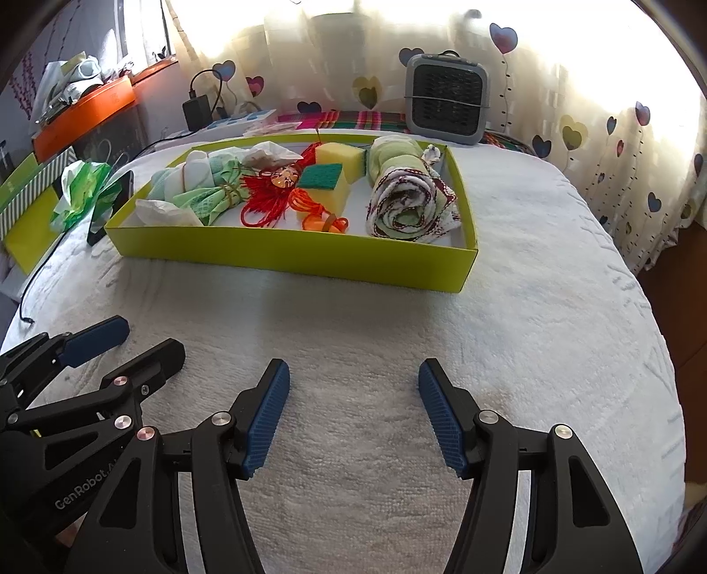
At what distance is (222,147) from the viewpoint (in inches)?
9.40

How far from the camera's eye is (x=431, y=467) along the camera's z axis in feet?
0.306

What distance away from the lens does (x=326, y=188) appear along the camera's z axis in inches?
6.42

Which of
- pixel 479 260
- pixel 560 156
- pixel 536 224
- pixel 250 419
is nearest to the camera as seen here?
pixel 250 419

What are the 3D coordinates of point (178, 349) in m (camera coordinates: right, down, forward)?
(-0.090, 0.028, 0.120)

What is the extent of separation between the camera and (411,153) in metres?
0.166

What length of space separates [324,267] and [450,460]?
0.113 metres

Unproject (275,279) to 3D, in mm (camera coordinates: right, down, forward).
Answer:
(-45, -10, 158)

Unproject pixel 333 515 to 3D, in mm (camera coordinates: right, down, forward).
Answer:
(-7, 87, 82)

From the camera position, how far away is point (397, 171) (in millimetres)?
136

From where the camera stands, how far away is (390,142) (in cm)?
18.0

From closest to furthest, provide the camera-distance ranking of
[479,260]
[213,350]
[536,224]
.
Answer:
[213,350] → [479,260] → [536,224]

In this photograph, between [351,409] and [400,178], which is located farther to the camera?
[400,178]

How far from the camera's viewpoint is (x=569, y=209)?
0.216 metres

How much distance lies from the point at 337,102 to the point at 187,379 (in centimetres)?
51.5

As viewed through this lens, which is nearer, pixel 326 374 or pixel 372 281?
pixel 326 374

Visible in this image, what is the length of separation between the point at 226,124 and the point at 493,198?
44.5 cm

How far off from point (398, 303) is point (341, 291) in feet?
0.105

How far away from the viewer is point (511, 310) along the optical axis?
0.140m

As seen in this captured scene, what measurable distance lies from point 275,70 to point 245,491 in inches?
22.52

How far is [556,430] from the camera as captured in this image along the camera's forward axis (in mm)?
59

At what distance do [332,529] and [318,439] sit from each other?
0.135ft

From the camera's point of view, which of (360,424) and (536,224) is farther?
(536,224)
